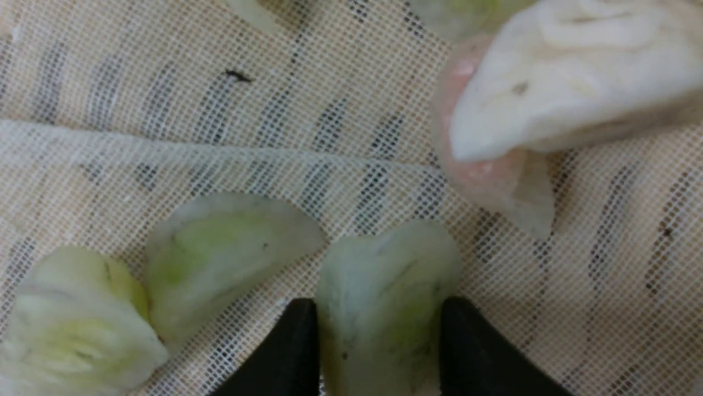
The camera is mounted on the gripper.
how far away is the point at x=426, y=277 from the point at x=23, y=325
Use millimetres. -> 84 mm
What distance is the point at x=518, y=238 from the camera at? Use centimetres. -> 11.6 cm
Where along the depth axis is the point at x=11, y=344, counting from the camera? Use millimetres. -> 104 mm
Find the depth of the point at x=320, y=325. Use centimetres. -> 11.1 cm
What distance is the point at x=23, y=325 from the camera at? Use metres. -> 0.101 m
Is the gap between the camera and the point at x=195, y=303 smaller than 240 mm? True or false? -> True
